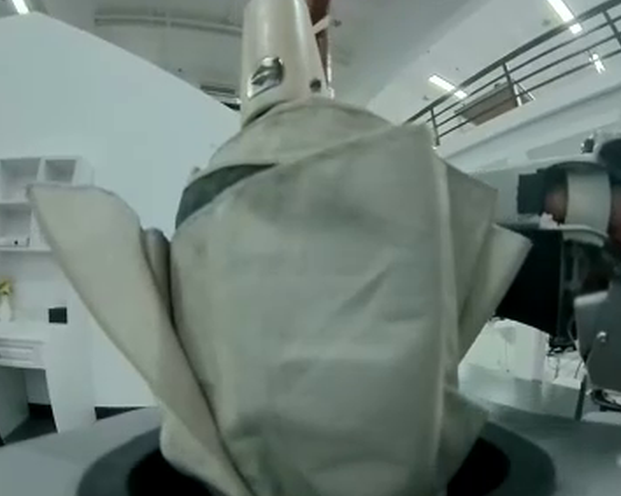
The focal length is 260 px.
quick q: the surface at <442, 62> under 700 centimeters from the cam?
Yes.
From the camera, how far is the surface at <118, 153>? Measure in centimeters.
The depth is 163.2 centimeters.
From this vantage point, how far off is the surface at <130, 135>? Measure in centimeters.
Close to 167.5 centimeters.
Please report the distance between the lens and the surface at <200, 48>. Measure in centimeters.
Maybe 443.9 centimeters.
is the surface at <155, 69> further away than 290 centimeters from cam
No.
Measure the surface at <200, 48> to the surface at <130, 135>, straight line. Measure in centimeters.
The distance is about 429.8 centimeters.
